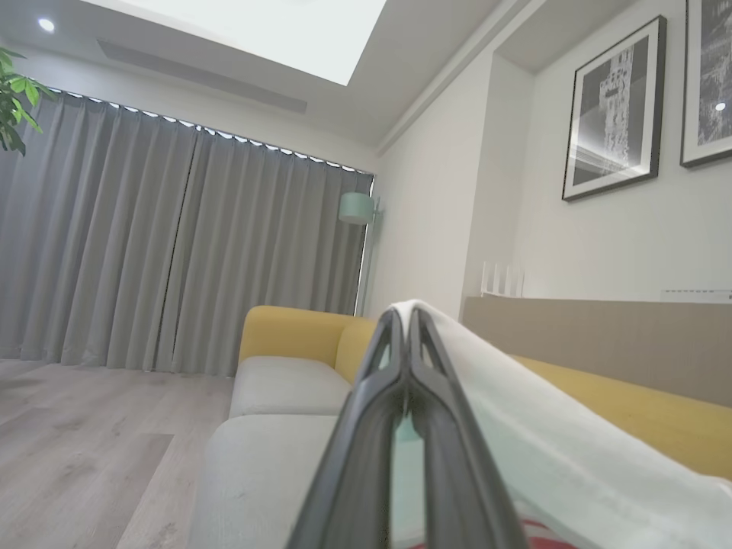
### farther from camera: the spot at pixel <213, 375> or the white rectangular ceiling light panel near <258, 30>?
The spot at pixel <213, 375>

### What distance separates the spot at pixel <92, 118> from the camera?
3.03 meters

### How far into the scene is the spot at pixel <373, 229>, counting from the camera?
3.40 meters

### What depth does the camera see the spot at pixel <566, 60> at?
1.72 meters

### Does the spot at pixel <568, 330> or the spot at pixel <96, 210> sit farther from the camera?
The spot at pixel <96, 210>

